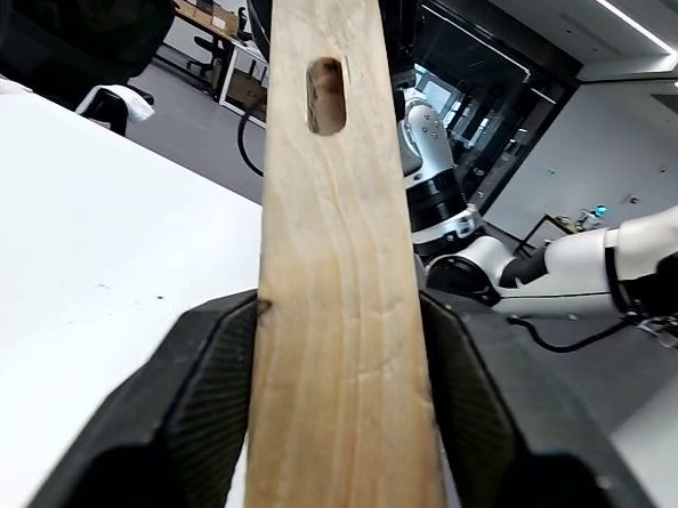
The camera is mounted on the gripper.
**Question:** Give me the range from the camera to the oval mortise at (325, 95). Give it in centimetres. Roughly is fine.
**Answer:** Looks like 11 centimetres.

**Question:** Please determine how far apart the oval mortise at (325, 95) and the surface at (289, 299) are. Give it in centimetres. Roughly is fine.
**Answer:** That's roughly 7 centimetres.

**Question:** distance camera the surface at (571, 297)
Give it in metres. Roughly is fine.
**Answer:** Estimated at 0.29 metres.

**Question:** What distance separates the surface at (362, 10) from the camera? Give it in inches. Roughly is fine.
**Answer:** Approximately 5 inches.

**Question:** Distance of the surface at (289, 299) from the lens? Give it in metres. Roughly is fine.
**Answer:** The surface at (289, 299) sits about 0.08 metres away.

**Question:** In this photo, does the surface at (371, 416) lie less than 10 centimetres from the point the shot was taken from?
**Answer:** yes

